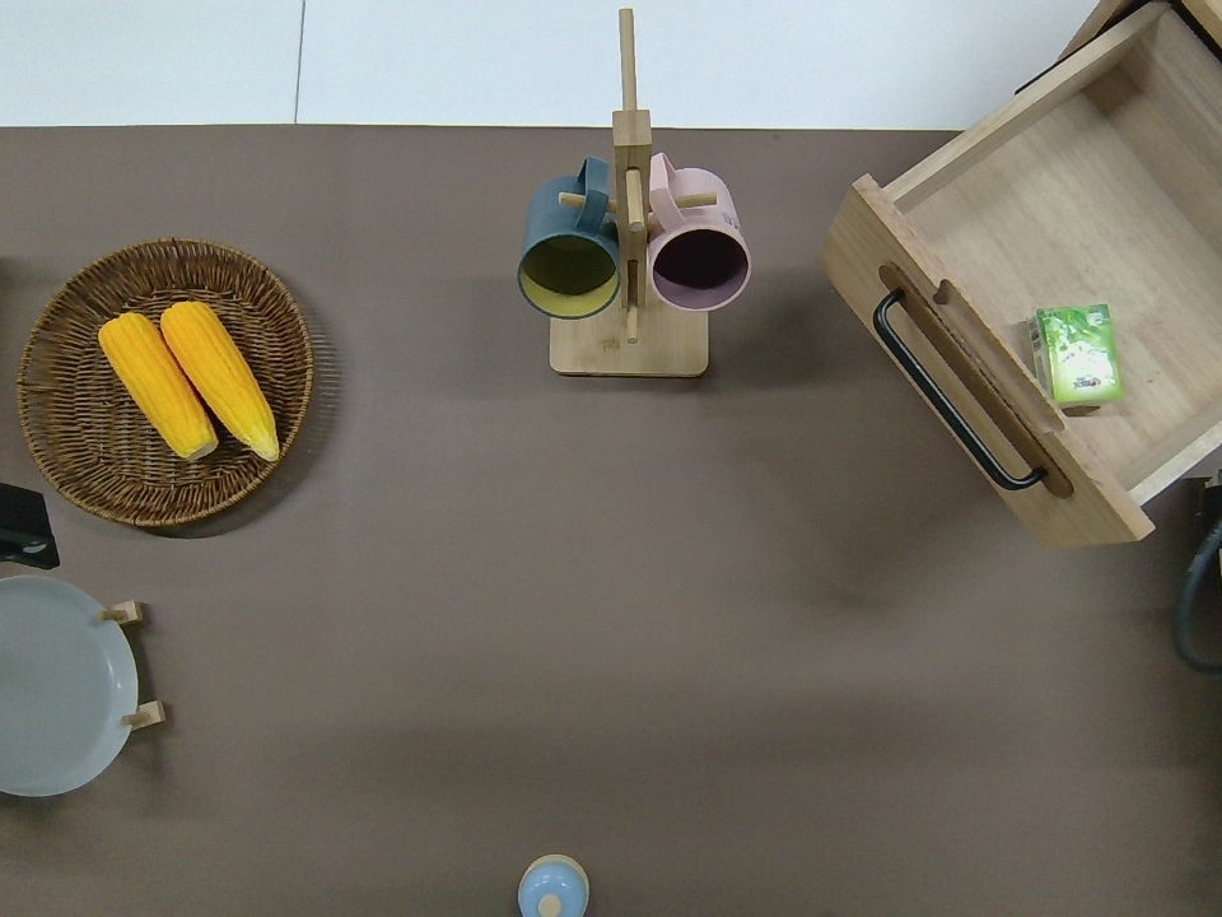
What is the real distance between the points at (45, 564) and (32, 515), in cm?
4.8
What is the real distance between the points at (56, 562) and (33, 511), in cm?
5.6
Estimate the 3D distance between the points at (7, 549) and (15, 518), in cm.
2.8
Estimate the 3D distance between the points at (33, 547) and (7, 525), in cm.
4.9
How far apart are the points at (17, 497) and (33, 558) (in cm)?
5.1
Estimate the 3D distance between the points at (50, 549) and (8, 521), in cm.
6.0
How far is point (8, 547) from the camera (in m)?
0.475
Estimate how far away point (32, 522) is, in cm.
47.4
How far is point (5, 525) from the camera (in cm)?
45.0
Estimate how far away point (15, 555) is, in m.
0.483
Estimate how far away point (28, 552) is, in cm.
49.8
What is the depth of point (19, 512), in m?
0.475
